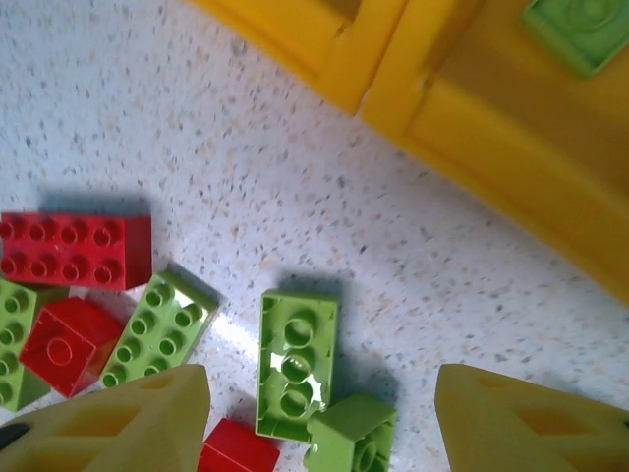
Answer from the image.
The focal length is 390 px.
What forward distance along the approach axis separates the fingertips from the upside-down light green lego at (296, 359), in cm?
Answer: 5.6 cm
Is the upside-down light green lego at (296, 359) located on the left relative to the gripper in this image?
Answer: Yes
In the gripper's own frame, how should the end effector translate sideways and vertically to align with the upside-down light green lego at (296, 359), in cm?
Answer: Left 1.0 cm; down 4.6 cm
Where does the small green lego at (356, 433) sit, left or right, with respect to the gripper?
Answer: Right
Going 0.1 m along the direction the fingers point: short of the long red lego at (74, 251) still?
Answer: No
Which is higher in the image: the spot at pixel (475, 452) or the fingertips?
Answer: The fingertips
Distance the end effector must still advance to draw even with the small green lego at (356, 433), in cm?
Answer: 2.8 cm
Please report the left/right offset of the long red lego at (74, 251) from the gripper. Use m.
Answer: Left 0.108 m
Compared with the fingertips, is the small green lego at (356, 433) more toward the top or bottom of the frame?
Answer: Bottom
